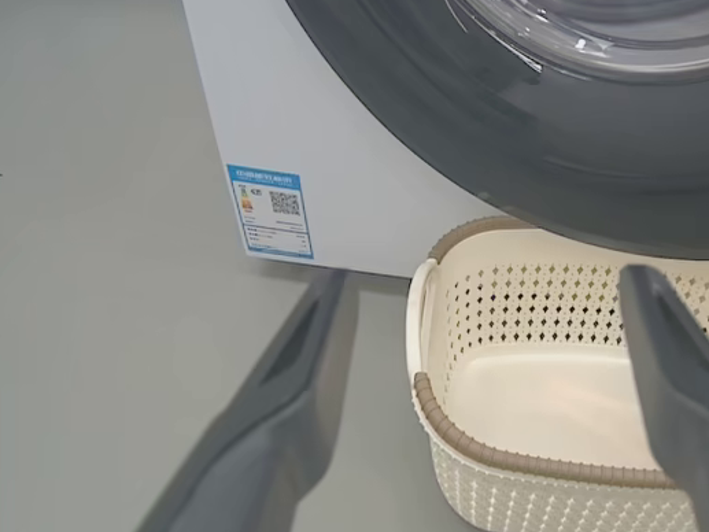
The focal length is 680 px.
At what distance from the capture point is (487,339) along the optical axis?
485mm

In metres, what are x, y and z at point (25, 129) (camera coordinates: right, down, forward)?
(-0.303, -0.129, 0.673)

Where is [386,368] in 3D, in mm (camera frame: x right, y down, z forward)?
(25, 73, 510)

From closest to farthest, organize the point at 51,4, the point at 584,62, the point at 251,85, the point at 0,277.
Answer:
1. the point at 584,62
2. the point at 251,85
3. the point at 0,277
4. the point at 51,4

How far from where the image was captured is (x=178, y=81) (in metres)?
0.72

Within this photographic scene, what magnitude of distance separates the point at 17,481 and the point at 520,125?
1.229ft

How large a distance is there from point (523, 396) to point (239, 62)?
0.979 feet

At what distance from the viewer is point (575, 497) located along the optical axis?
0.36m

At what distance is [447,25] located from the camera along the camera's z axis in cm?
33.3

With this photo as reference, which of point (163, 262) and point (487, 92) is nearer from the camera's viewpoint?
point (487, 92)

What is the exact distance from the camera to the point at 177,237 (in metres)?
0.59

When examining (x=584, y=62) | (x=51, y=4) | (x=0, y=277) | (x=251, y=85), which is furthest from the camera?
(x=51, y=4)

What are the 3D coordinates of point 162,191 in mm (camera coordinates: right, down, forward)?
(-164, -67, 621)

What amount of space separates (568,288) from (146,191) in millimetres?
373

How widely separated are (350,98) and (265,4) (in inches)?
2.83

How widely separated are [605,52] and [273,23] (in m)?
0.18

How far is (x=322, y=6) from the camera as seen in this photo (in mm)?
332

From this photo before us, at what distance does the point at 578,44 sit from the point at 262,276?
1.061 feet

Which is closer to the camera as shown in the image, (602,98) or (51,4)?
(602,98)

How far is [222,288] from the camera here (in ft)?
1.82

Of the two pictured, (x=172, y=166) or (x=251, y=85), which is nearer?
(x=251, y=85)

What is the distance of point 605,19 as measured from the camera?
32.8 cm

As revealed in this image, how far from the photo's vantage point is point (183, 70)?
73.3cm
